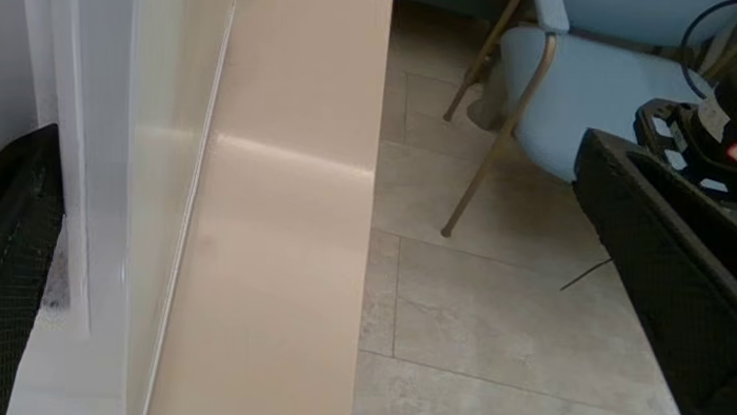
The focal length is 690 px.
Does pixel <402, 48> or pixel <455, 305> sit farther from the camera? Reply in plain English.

Pixel <402, 48>.

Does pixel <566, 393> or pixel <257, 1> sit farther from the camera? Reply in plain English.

Pixel <566, 393>.

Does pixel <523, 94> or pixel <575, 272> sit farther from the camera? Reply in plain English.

Pixel <575, 272>.

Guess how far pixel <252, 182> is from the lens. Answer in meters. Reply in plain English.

The camera is 0.43 metres from pixel <252, 182>.

